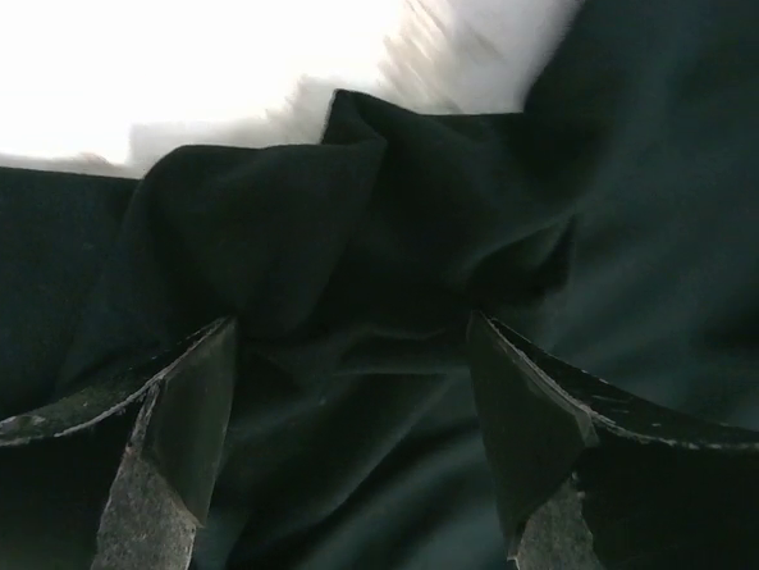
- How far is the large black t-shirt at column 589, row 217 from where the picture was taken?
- 15.3 centimetres.
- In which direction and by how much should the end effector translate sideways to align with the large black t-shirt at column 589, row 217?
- Right by 7.3 centimetres.
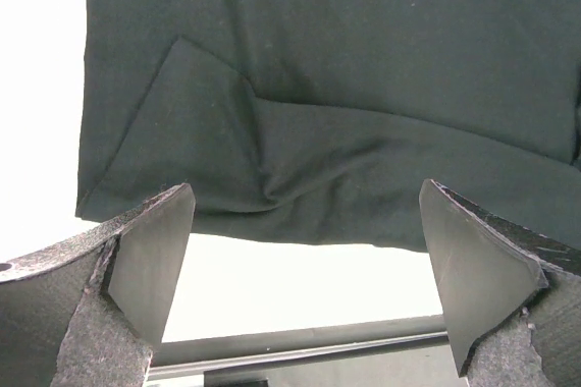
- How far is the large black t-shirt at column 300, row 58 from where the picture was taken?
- 32.8 centimetres.
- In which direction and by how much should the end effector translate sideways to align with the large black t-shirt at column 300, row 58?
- Left by 0.6 centimetres.
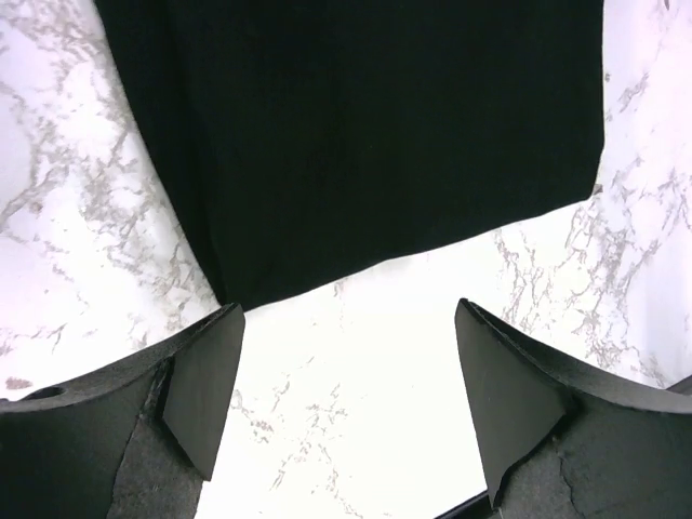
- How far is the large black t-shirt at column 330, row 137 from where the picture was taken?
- 23.6 centimetres.
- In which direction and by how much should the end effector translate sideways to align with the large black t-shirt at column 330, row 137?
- Left by 1.0 centimetres.
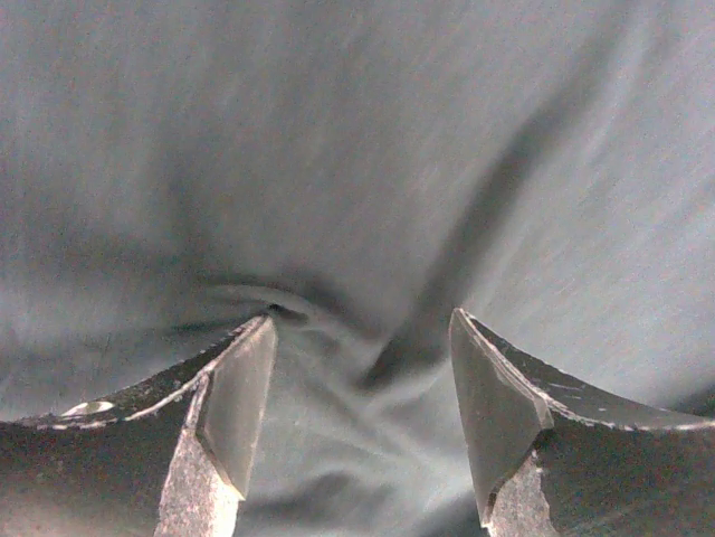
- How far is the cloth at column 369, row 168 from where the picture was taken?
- 14.1 centimetres.
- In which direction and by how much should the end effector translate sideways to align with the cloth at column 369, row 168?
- Right by 0.3 centimetres.
